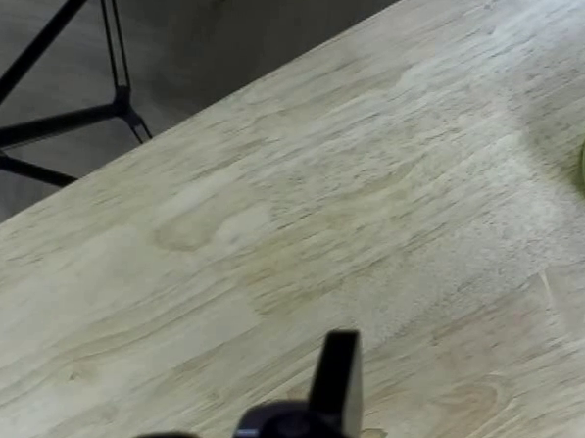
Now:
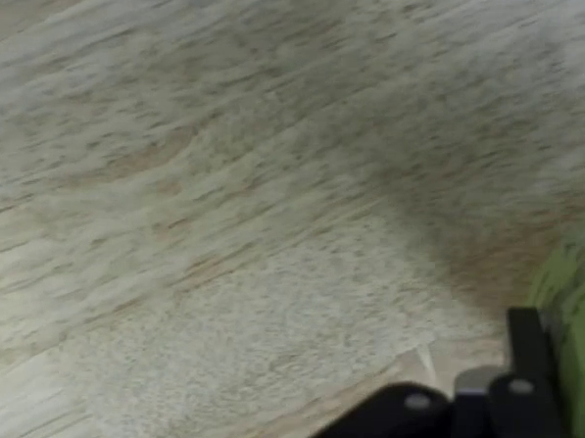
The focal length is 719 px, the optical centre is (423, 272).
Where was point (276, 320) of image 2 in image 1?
[459, 264]
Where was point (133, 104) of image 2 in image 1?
[379, 153]
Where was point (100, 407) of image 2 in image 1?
[361, 319]
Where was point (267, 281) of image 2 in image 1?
[454, 243]
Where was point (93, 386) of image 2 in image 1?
[357, 308]
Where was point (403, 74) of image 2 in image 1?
[526, 126]
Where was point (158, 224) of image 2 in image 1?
[393, 217]
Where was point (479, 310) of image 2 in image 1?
[571, 249]
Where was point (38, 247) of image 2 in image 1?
[326, 234]
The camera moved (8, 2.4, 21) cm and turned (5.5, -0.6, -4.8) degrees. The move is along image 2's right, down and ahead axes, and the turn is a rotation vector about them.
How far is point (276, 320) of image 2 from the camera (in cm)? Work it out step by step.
Same point in image 1: (459, 264)
Lens distortion: small
Corrected for the turn = (459, 264) rotated by (-5.5, 0.6, 4.8) degrees = (464, 336)
Parallax in x = 464 - 276 = 188 px
Pixels from centre = 464 - 423 = 41 px
Depth = (focal length * move right - pixels from centre * move ahead) / parallax = (719 * 8 - 41 * 21) / 188 = (5752 - 861) / 188 = 4891 / 188 = 26.0 cm
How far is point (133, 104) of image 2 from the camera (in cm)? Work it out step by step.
Same point in image 1: (379, 153)
Lens distortion: small
Corrected for the turn = (379, 153) rotated by (-5.5, 0.6, 4.8) degrees = (394, 220)
Parallax in x = 394 - 133 = 261 px
Pixels from centre = 394 - 423 = -29 px
Depth = (focal length * move right - pixels from centre * move ahead) / parallax = (719 * 8 - (-29) * 21) / 261 = (5752 - (-609)) / 261 = 6361 / 261 = 24.4 cm
